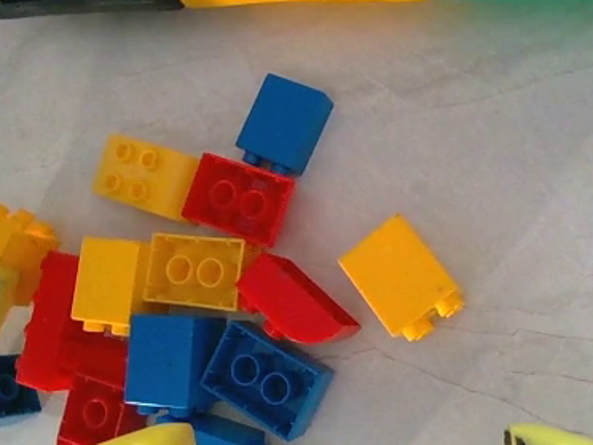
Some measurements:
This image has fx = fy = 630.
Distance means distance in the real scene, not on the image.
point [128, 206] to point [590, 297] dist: 22.7 centimetres.
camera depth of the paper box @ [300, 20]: Not in this picture.
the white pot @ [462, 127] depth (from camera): No white pot in this image.
